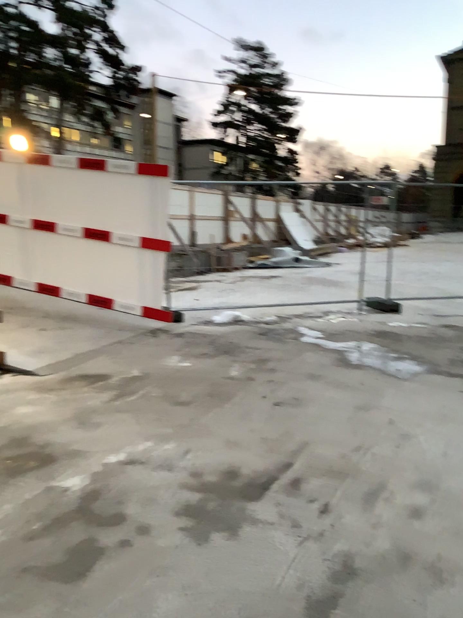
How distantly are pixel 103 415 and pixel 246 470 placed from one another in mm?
1298

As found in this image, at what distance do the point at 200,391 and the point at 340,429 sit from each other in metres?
1.26

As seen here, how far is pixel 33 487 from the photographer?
2773 millimetres

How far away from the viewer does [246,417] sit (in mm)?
3775

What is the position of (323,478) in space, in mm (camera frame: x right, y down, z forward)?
(528, 1000, 2918)

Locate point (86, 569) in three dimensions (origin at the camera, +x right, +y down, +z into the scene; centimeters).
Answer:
(-60, 112, 214)

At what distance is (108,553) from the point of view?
2.25 metres

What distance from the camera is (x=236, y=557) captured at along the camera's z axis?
2.23 m

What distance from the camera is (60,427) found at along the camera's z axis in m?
3.56

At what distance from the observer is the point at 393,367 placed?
486 centimetres

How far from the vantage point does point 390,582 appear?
82.8 inches

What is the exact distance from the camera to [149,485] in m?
2.82

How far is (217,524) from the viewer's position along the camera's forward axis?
2.48 meters

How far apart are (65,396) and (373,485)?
254 cm

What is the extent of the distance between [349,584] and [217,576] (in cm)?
54

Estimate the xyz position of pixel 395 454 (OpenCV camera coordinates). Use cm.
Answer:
(103, 95, 320)
